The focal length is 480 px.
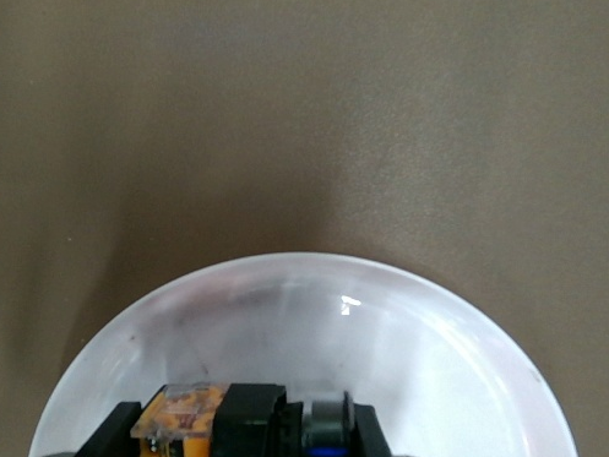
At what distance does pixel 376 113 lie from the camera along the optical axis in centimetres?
16.1

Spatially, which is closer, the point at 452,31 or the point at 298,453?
the point at 298,453

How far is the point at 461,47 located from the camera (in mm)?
161

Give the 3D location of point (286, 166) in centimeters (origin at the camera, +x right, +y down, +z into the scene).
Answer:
(-0.6, -2.1, 16.1)

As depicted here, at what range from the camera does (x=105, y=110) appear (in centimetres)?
15.7

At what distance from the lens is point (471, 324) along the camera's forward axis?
156 mm

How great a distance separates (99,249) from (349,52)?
10.7 cm

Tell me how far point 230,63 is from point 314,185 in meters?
0.049

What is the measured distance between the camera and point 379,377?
0.163m

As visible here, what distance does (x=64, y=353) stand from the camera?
16.3cm

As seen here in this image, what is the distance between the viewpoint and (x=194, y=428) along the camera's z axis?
126mm

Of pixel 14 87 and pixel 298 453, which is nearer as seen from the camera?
pixel 298 453

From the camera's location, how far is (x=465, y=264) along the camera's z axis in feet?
0.546

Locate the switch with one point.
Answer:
(234, 449)

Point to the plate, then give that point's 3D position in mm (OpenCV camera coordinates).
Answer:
(436, 363), at (45, 46, 161)

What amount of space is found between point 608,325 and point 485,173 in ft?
0.232

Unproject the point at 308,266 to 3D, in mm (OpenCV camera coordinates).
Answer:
(1, 12, 152)

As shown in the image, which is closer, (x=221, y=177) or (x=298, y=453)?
(x=298, y=453)

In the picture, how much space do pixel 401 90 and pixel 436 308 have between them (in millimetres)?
73
